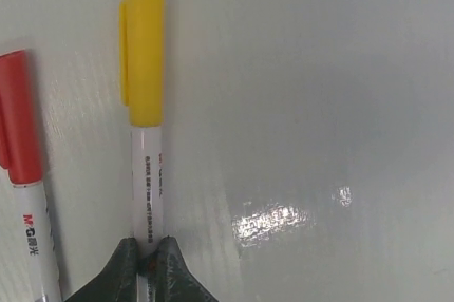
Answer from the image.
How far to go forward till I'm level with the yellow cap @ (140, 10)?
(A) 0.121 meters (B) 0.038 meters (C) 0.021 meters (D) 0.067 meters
B
